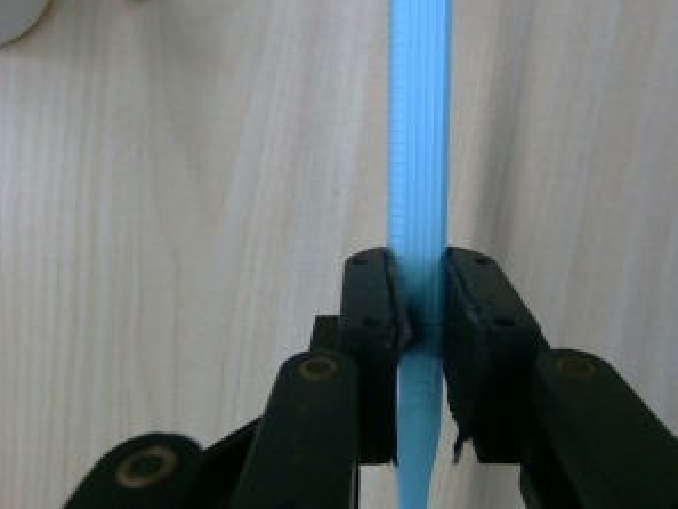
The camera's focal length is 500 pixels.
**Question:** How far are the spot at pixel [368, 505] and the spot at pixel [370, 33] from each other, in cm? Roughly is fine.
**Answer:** approx 18 cm

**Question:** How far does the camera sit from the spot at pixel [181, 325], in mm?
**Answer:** I'd estimate 202 mm.

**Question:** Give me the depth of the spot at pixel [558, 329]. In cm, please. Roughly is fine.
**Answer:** 17 cm from the camera.

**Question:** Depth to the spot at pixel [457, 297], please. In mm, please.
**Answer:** Depth: 82 mm.

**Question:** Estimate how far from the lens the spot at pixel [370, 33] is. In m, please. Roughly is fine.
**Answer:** Roughly 0.17 m from the viewpoint.

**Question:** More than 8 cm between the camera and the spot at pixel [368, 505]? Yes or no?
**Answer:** yes

